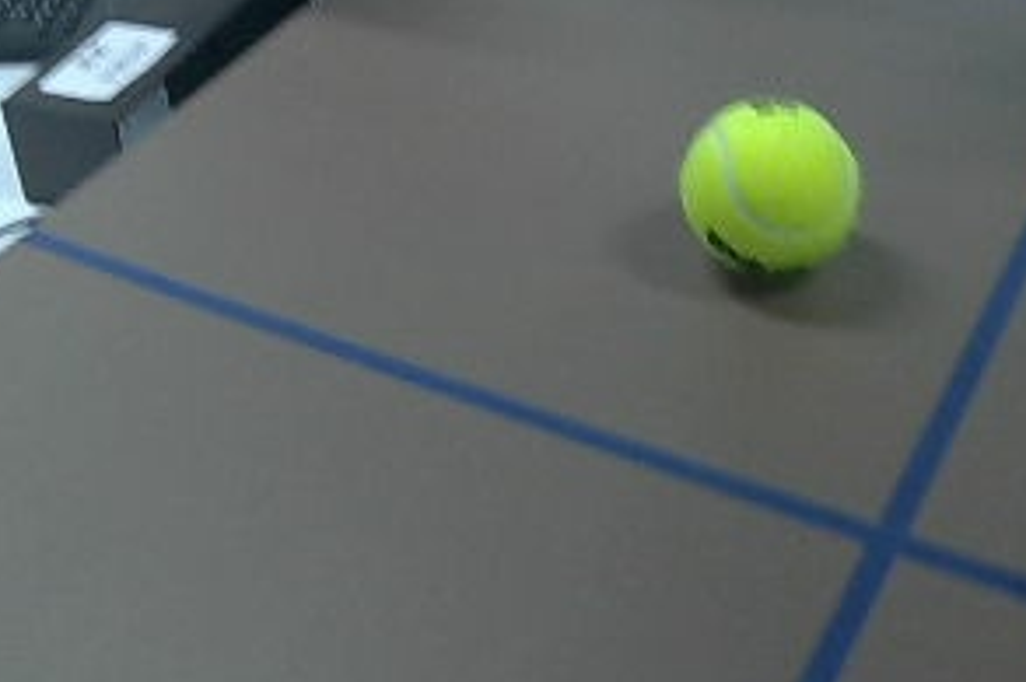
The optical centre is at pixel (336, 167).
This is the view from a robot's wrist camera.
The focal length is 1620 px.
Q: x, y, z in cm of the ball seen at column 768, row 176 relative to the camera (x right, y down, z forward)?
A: (16.6, 0.3, 62.5)
